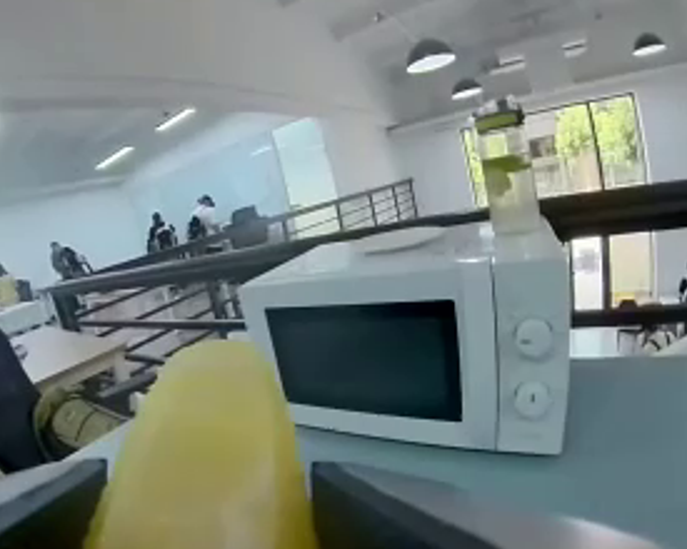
Pixel (186, 46) sits 2.80 metres from the camera.
The distance of pixel (3, 81) from pixel (206, 101) is about 1.80 metres.
The camera's distance to pixel (538, 76) comes out to 5.72 metres.
